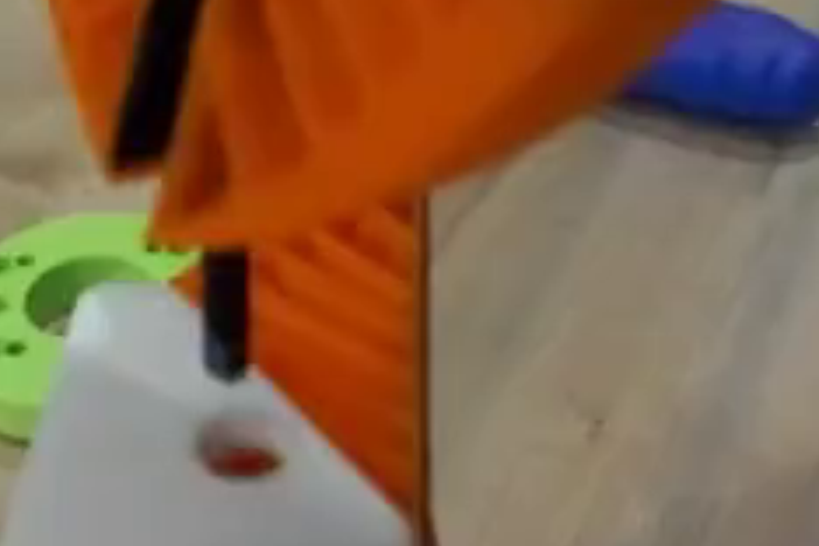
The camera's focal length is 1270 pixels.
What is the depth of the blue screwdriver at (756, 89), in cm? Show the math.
True size ~ 4.7 cm
Opposite edges: (746, 131), (776, 13)
Apparent size = sqrt((776 - 746)**2 + (131 - 13)**2) = 122 px
Depth = focal length * true size / apparent size = 1270 * 4.7 / 122 = 48.9 cm
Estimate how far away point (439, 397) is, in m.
0.385
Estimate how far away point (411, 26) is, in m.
0.109
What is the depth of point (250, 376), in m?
0.143
